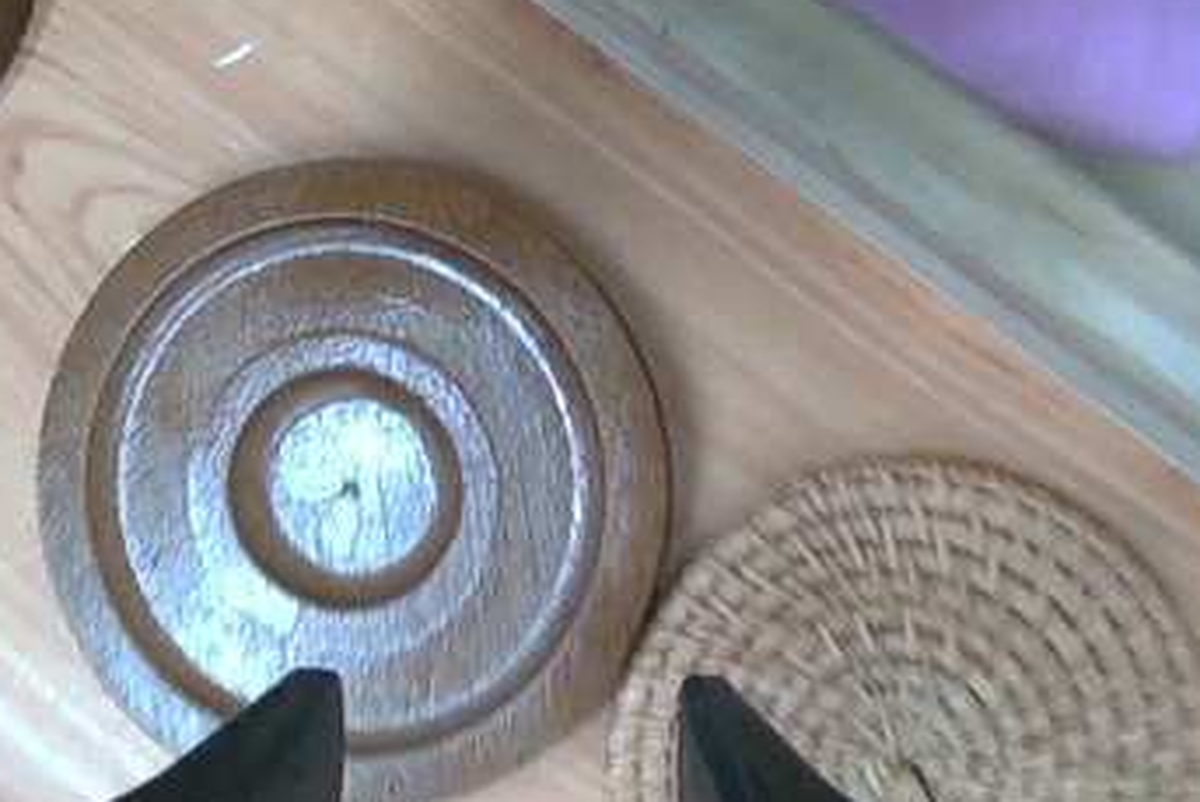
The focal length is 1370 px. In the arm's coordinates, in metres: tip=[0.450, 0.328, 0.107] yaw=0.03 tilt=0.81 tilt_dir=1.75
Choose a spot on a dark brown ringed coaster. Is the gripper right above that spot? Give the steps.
Dark brown ringed coaster: at (358, 436)
Going straight down, the gripper lands at: (597, 617)
Offset right in the picture ≈ -0.040 m
Offset up in the picture ≈ 0.029 m
Picture right, in the arm's axes = (cos(yaw), sin(yaw)) = (cos(0.03), sin(0.03)) = (1.000, 0.030)
Picture up, in the arm's axes = (-sin(yaw), cos(yaw)) = (-0.030, 1.000)
Move = offset right × picture right + offset up × picture up = -0.040 × (1.000, 0.030) + 0.029 × (-0.030, 1.000) = (-0.041, 0.028) m
New position = tip + move = (0.450, 0.328) + (-0.041, 0.028) = (0.409, 0.356) m
Length of the move = √((-0.041)² + 0.028²) = 0.050 m
Lined up (within 0.02 m)? 0.050 ≥ 0.02, so no
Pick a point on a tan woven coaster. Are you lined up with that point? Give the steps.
Tan woven coaster: at (974, 660)
Going straight down, the gripper lands at: (597, 617)
Offset right in the picture ≈ 0.062 m
Offset up in the picture ≈ -0.006 m
Picture right, in the arm's axes = (cos(yaw), sin(yaw)) = (cos(0.03), sin(0.03)) = (1.000, 0.030)
Picture up, in the arm's axes = (-sin(yaw), cos(yaw)) = (-0.030, 1.000)
Move = offset right × picture right + offset up × picture up = 0.062 × (1.000, 0.030) + (-0.006) × (-0.030, 1.000) = (0.062, -0.004) m
New position = tip + move = (0.450, 0.328) + (0.062, -0.004) = (0.512, 0.324) m
Length of the move = √(0.062² + (-0.004)²) = 0.062 m
Lined up (within 0.02 m)? 0.062 ≥ 0.02, so no
